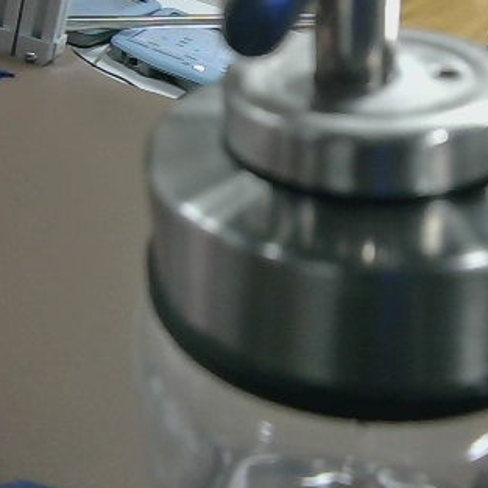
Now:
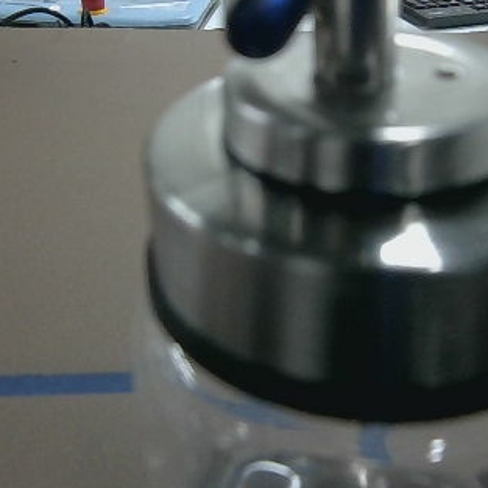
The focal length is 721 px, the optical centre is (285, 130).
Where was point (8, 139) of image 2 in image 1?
hidden
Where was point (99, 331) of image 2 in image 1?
out of view
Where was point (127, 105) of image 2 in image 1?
hidden
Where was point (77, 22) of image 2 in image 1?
hidden
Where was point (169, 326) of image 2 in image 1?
on the gripper
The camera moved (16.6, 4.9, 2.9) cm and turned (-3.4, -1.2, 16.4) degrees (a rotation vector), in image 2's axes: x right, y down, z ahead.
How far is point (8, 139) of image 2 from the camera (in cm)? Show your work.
Same point in image 1: hidden, so can't triangulate
Depth ~ 43.7 cm
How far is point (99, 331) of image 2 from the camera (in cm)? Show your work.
Same point in image 1: out of view, so can't triangulate
Depth ~ 29.4 cm
